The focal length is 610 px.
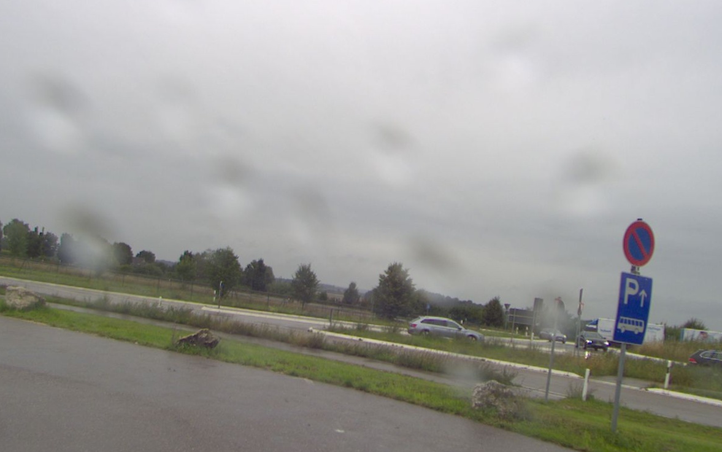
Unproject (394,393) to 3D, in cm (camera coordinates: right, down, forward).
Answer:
(52, 247, 915)

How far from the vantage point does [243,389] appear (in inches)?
313

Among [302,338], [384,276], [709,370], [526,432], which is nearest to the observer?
[526,432]

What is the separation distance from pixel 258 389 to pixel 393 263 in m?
51.1

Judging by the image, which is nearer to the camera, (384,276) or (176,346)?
(176,346)

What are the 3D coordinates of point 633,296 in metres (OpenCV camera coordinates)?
(3.59, 0.92, 8.14)

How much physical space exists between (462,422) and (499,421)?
1.82 feet

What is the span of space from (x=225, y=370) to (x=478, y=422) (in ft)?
13.4

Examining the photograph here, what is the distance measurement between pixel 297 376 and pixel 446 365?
538 inches

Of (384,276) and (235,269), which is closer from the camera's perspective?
(235,269)

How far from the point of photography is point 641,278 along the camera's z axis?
8.25 m

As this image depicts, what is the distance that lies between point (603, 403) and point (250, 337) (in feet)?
47.3

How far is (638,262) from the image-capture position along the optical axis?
826 cm

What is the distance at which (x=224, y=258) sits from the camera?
52001 mm

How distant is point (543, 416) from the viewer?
28.1 ft

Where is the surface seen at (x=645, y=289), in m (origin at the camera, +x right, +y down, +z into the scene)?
(3.77, 0.83, 8.24)

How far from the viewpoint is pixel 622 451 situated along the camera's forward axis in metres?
7.38

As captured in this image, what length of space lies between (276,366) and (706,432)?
12.6 m

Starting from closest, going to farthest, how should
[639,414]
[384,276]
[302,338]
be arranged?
[639,414], [302,338], [384,276]

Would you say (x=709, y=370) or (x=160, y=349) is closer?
(x=160, y=349)

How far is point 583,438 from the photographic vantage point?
7.68 meters

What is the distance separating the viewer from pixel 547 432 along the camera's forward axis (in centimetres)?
763

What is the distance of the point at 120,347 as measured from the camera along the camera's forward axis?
10.5 metres
